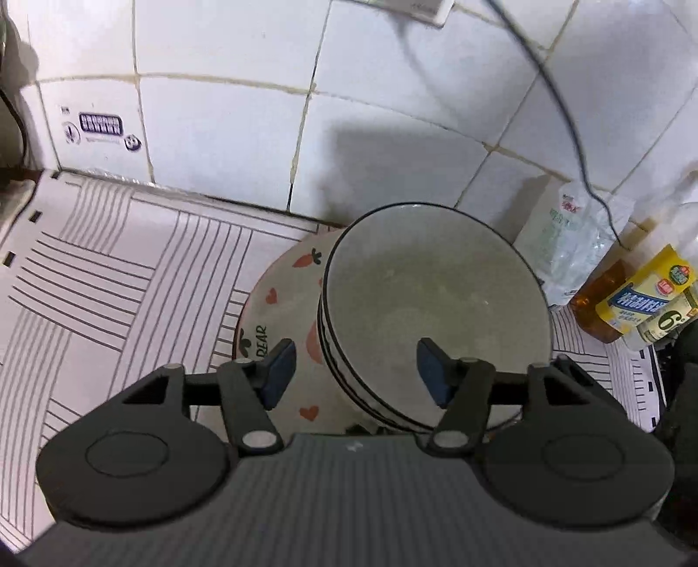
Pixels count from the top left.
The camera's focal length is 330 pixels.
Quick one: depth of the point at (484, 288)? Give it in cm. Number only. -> 18.7
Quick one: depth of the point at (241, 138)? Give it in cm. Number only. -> 23.9
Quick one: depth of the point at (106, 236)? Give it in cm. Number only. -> 23.1
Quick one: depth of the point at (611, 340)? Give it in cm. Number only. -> 31.4
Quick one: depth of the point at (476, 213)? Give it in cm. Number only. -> 29.2
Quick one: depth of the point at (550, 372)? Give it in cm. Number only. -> 8.3
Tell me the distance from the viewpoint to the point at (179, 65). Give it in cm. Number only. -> 18.0
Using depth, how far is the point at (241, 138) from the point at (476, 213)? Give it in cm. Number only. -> 22.2
